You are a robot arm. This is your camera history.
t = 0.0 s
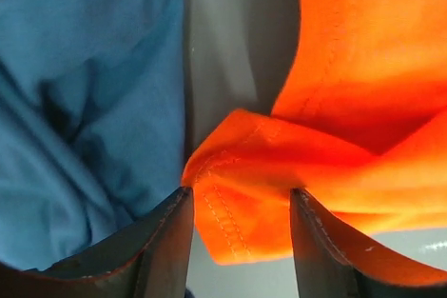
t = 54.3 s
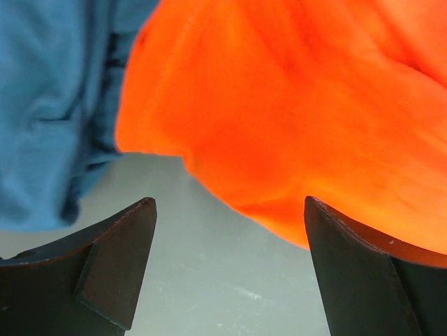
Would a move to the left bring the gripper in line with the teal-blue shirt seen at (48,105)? yes
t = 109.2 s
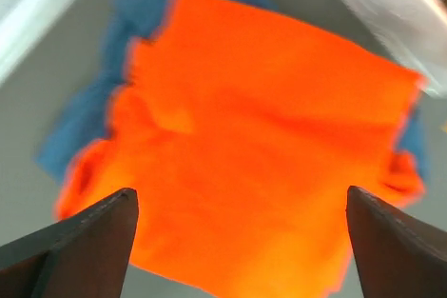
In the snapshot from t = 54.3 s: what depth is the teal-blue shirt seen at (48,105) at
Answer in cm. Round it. 14 cm
